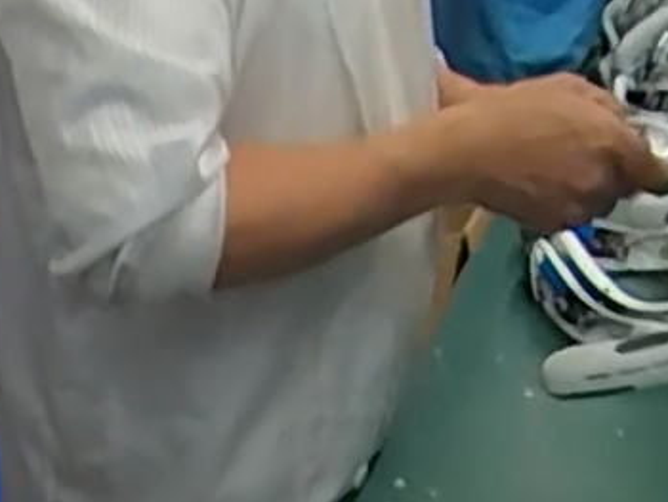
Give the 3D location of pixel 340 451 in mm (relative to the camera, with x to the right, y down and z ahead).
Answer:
(5, 157, 893)

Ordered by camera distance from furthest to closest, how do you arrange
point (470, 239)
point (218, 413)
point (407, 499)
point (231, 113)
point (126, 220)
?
point (470, 239) → point (407, 499) → point (218, 413) → point (231, 113) → point (126, 220)

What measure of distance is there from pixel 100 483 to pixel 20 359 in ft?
0.371

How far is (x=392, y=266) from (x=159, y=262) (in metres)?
0.268

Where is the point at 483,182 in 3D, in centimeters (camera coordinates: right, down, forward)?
(9.5, -4.3, 74.0)

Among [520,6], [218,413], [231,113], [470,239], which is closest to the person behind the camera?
[231,113]

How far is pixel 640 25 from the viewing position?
2.227m

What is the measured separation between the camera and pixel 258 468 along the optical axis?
83.0 cm

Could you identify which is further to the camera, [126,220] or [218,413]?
[218,413]

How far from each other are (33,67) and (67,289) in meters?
0.183

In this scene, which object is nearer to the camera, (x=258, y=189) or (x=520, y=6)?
(x=258, y=189)

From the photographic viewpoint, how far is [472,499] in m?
0.907

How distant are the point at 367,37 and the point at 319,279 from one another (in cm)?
16.5

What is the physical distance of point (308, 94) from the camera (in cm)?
74.9

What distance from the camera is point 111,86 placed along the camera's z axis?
0.663m

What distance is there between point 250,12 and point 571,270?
0.626 meters

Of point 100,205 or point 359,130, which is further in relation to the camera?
point 359,130

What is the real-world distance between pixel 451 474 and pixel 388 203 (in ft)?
0.925

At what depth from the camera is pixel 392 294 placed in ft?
2.973

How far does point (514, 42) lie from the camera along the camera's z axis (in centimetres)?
217.0

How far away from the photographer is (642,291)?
1.308 metres

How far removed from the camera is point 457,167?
727 millimetres

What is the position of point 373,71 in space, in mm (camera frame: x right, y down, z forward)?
(26, -123, 800)
